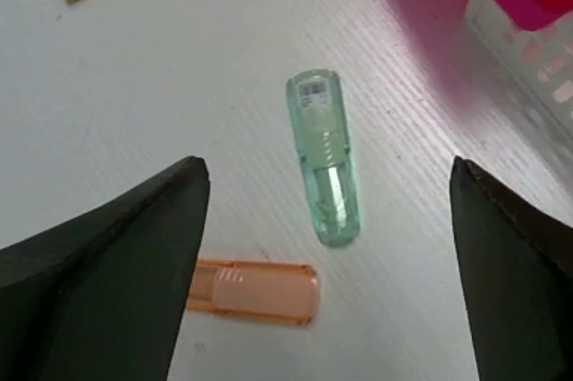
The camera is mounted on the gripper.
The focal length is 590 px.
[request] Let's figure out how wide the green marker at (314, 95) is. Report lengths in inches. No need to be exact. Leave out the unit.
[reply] 1
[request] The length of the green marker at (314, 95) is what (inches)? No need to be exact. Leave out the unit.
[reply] 3
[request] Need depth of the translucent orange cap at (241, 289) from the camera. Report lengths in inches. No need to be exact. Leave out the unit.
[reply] 11
